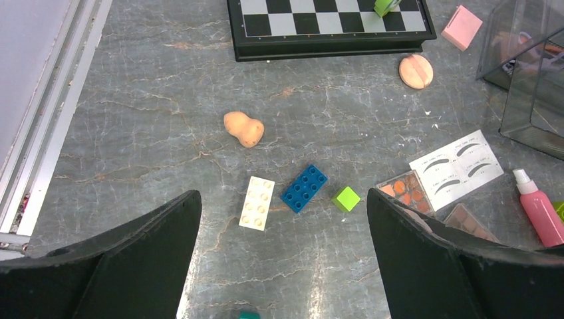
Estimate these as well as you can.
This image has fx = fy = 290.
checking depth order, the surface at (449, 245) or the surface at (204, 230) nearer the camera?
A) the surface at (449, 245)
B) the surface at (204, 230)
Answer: A
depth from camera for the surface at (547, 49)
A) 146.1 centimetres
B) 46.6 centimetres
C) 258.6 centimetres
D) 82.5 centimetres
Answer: B
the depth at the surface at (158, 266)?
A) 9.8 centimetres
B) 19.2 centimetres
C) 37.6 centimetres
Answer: A
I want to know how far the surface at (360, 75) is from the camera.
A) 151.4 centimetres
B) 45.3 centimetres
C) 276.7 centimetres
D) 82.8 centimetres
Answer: B
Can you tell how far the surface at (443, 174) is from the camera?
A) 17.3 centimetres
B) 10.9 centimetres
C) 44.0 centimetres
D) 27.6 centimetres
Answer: C
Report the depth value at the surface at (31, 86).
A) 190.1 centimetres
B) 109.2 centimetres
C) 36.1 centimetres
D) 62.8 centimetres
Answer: C
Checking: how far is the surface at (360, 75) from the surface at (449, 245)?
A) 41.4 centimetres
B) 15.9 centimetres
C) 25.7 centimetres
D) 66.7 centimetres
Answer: A
